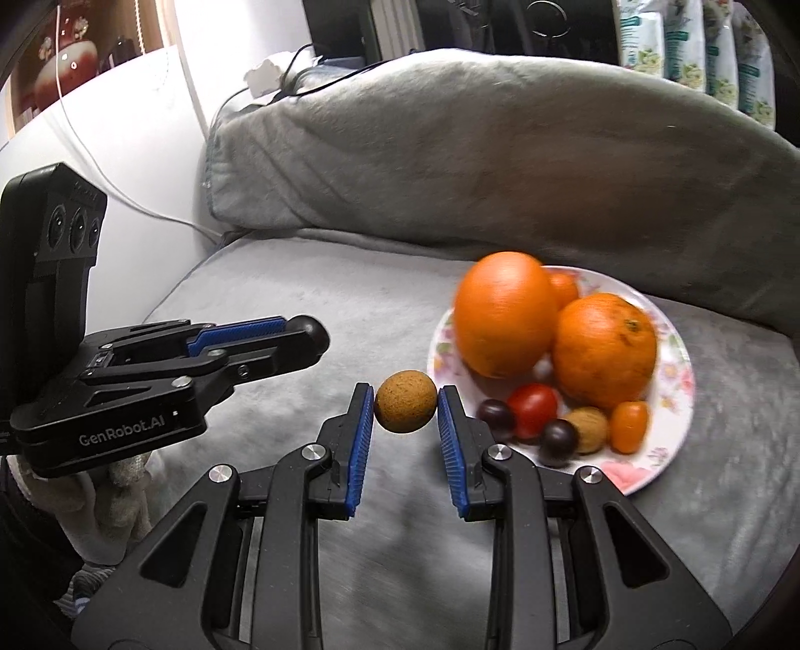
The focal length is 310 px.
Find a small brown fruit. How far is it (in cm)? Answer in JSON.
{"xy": [406, 408], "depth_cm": 11.6}
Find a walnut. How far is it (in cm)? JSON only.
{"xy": [590, 429], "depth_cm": 13.5}
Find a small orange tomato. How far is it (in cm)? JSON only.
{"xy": [629, 426], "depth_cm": 12.2}
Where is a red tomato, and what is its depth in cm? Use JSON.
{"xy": [533, 409], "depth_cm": 15.1}
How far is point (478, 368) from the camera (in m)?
0.17
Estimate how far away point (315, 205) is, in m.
0.36
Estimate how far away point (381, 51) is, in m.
0.73
